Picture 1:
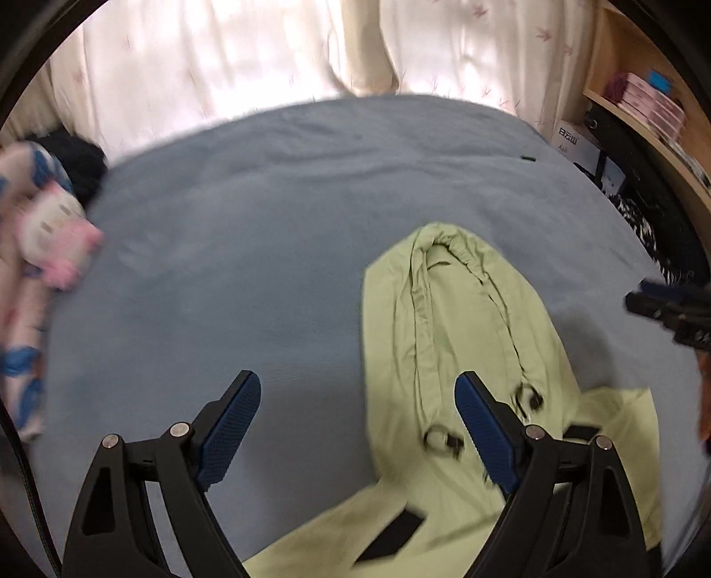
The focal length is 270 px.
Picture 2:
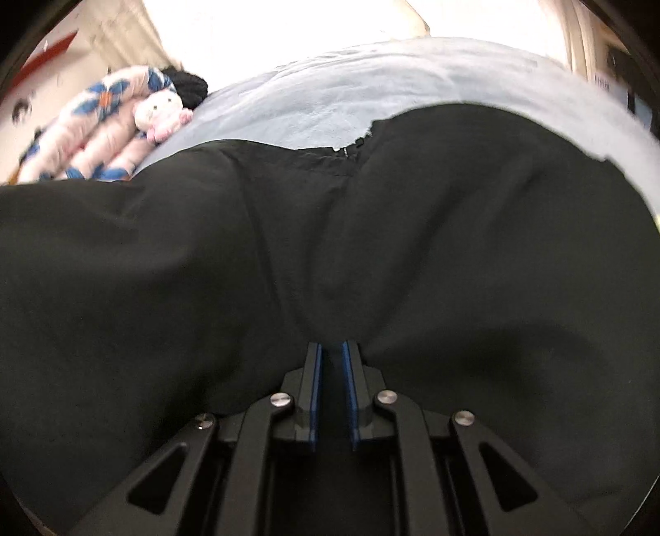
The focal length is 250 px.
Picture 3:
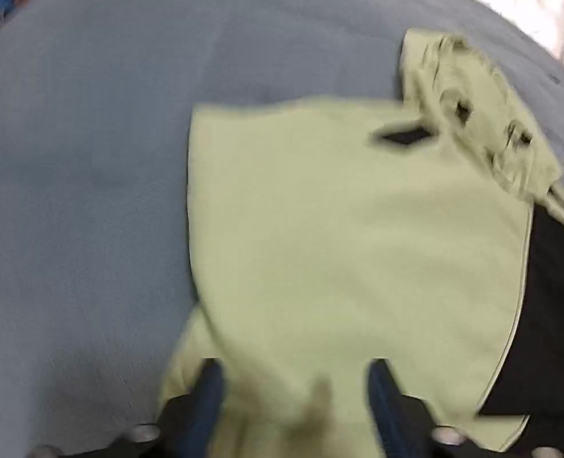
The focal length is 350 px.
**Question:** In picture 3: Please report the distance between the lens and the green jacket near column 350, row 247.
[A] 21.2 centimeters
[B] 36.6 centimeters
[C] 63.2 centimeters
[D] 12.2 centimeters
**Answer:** A

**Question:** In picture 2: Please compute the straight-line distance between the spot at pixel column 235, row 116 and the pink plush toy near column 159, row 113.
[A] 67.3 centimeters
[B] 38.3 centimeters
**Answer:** B

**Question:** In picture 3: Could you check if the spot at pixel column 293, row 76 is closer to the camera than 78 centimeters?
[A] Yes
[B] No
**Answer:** A

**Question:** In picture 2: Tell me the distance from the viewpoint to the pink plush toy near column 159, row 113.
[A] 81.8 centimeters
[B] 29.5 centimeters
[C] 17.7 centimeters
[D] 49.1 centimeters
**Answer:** D

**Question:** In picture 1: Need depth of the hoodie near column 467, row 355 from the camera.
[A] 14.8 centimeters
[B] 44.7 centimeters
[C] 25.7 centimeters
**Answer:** C

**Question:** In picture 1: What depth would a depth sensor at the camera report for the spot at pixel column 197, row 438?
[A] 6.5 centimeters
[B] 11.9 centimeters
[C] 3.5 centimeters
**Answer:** A

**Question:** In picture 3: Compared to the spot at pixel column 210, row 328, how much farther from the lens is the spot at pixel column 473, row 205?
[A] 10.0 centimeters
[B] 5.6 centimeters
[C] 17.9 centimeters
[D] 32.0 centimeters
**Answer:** A

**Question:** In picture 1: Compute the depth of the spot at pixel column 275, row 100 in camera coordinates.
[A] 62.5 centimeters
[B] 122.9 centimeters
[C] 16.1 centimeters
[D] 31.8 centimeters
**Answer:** A

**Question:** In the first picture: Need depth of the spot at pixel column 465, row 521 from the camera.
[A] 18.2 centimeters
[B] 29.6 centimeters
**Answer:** A

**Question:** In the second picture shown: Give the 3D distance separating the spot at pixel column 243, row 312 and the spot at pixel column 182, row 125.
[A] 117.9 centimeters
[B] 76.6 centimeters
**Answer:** B

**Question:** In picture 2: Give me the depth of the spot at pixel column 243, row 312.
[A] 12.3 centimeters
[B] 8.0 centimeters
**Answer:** A

